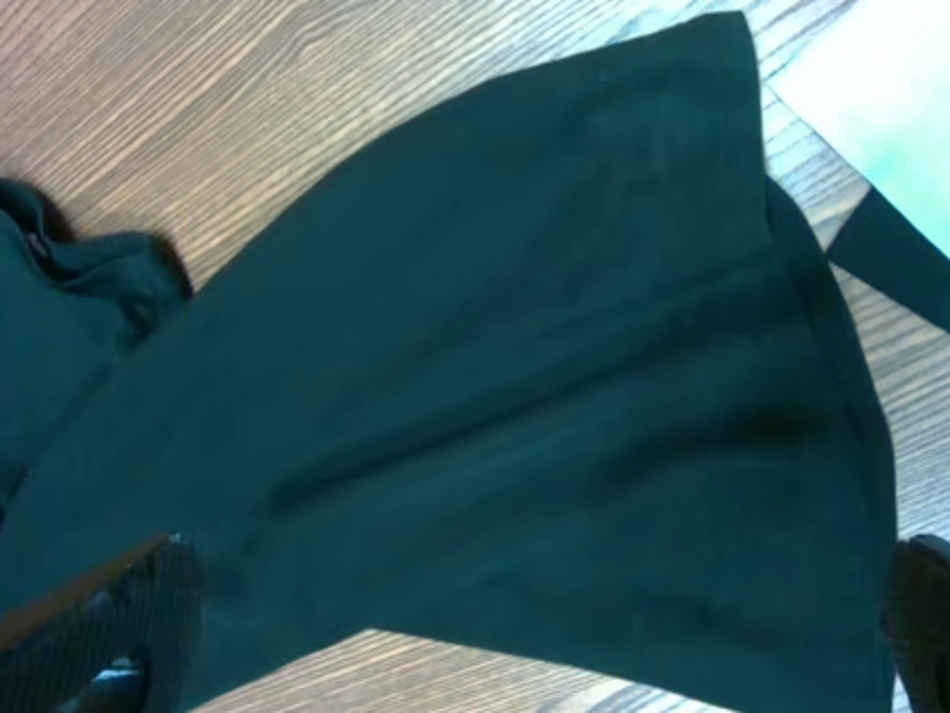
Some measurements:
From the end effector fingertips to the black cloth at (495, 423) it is 10.7 in.
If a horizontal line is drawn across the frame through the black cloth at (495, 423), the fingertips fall below it.
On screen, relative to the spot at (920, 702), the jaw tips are higher.
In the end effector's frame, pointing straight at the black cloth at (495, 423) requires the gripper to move down.
